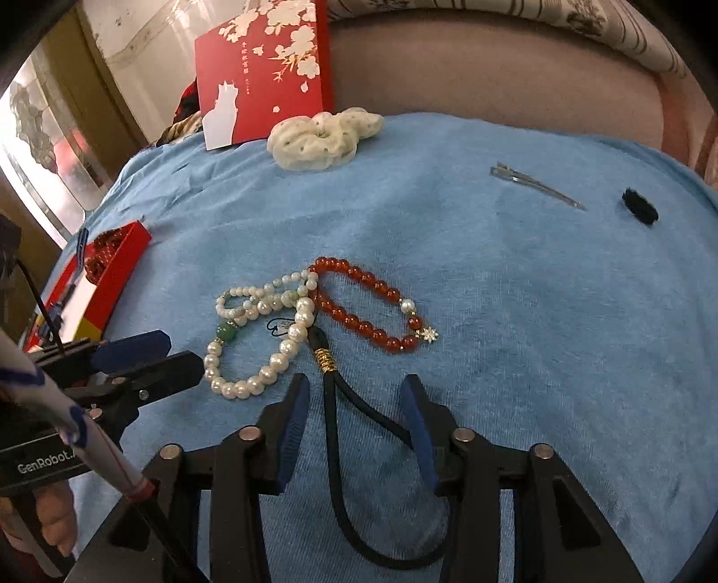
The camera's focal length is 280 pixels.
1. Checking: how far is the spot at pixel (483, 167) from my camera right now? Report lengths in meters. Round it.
0.20 m, roughly.
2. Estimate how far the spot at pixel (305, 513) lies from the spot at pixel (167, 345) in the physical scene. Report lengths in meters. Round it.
0.13 m or so.
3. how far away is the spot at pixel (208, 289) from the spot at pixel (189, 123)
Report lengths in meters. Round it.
0.59 m
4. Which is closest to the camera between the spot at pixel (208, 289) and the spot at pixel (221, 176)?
The spot at pixel (208, 289) is nearer.
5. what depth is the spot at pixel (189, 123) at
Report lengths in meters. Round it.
It's roughly 0.46 m from the lens.
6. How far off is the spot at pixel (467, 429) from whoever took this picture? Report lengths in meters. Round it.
About 0.08 m from the camera.
